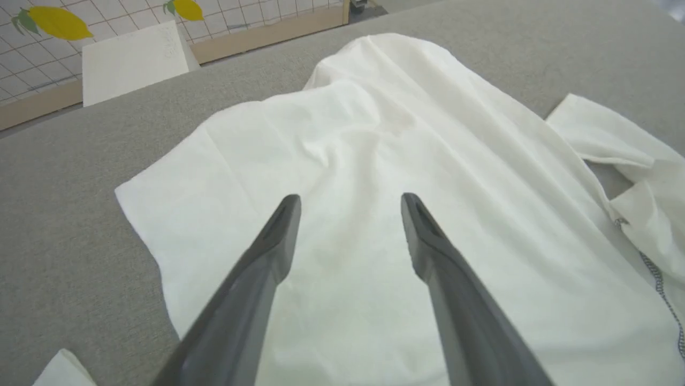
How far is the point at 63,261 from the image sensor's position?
18.9 centimetres

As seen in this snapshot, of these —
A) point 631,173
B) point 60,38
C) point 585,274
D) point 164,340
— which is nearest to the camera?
point 164,340

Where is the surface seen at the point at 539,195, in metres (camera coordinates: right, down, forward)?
(0.164, 0.010, 0.214)

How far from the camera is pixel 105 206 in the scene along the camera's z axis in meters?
0.207

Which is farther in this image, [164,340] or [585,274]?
[585,274]

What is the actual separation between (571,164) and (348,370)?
0.815 ft

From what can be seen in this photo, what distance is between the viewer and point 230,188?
0.209 metres

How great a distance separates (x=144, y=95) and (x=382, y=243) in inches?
10.74

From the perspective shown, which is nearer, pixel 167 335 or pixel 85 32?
pixel 167 335

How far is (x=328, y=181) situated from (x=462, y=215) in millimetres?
108

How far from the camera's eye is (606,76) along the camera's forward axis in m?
0.280

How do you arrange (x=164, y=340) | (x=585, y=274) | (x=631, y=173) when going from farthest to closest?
1. (x=631, y=173)
2. (x=585, y=274)
3. (x=164, y=340)

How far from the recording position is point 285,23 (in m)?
0.761

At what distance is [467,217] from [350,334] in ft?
0.398

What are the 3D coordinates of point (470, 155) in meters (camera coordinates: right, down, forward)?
(0.112, -0.024, 0.227)

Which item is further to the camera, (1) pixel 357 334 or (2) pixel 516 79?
(2) pixel 516 79

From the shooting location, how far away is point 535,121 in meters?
0.243

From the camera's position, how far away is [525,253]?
0.195m

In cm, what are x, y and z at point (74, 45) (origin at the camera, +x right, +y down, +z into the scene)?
(-65.0, -33.4, 60.4)

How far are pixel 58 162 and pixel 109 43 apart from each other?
1.824 feet

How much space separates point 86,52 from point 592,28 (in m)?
0.970

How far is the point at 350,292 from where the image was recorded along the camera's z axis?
179 millimetres

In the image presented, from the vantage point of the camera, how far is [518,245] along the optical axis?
197mm
